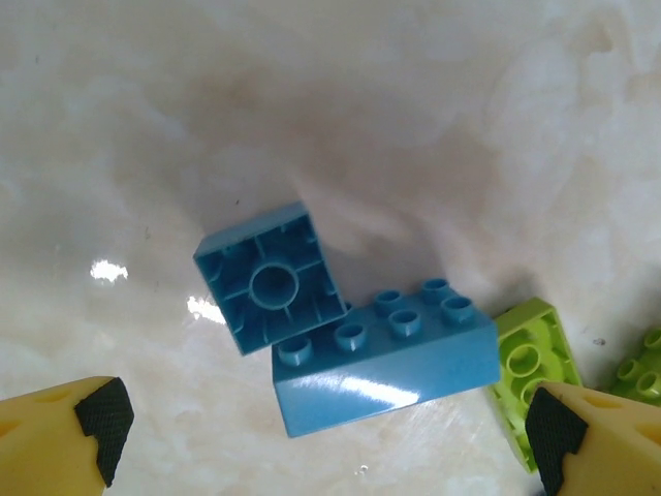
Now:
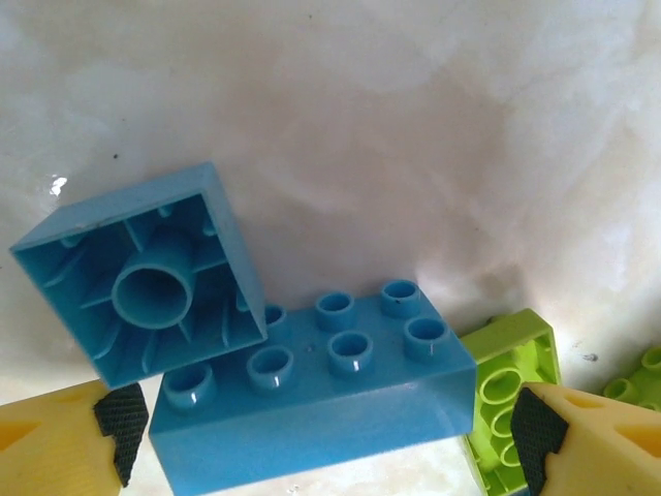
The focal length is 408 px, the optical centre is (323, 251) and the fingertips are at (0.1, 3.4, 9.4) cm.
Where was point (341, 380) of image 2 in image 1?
[400, 341]
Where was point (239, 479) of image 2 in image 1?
[333, 420]
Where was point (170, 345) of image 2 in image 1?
[280, 324]
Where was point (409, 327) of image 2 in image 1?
[444, 303]
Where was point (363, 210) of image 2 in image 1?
[403, 229]
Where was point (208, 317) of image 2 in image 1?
[301, 307]
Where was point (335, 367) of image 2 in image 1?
[395, 332]
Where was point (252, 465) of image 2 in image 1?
[341, 407]
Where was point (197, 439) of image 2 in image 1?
[303, 387]
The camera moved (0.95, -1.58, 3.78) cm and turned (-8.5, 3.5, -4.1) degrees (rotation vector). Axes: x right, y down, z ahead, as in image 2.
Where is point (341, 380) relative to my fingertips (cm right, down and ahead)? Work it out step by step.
Same point in image 1: (400, 341)
Lens distortion: small
With the camera's turn undone = (400, 341) rotated by (8.5, -3.5, 4.1) degrees = (369, 283)
Parallax in y = 283 - 380 = -97 px
Pixels from centre = 283 - 251 = 32 px
Depth = (focal length * move down - pixels from centre * move ahead) / parallax = (408 * (-1.58) - 32 * 3.78) / (-97) = (-644.64 - 120.96) / (-97) = -765.6 / (-97) = 7.9 cm
Right of the camera = (x - centre x) * depth / focal length = (341 - 323) * 7.9 / 408 = 0.3 cm
Down from the camera = (y - centre y) * depth / focal length = (380 - 251) * 7.9 / 408 = 2.5 cm
Offset = (right, down, depth) - fingertips = (0.3, 2.5, 7.9) - (0.1, 3.4, 9.4) = (0.2, -0.9, -1.5) cm
Between the fingers? maybe
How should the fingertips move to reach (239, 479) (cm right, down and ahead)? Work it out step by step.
Same point in image 1: (333, 420)
Lens distortion: small
With the camera's turn undone = (333, 420) rotated by (8.5, -3.5, 4.1) degrees = (299, 352)
Parallax in y = 352 - 479 = -127 px
Pixels from centre = 352 - 251 = 101 px
Depth = (focal length * move down - pixels from centre * move ahead) / parallax = (408 * (-1.58) - 101 * 3.78) / (-127) = (-644.64 - 381.78) / (-127) = -1026.42 / (-127) = 8.1 cm
Right of the camera = (x - centre x) * depth / focal length = (239 - 323) * 8.1 / 408 = -1.7 cm
Down from the camera = (y - centre y) * depth / focal length = (479 - 251) * 8.1 / 408 = 4.5 cm
Offset = (right, down, depth) - fingertips = (-1.7, 4.5, 8.1) - (0.1, 3.4, 9.4) = (-1.8, 1.1, -1.3) cm
Between the fingers? yes
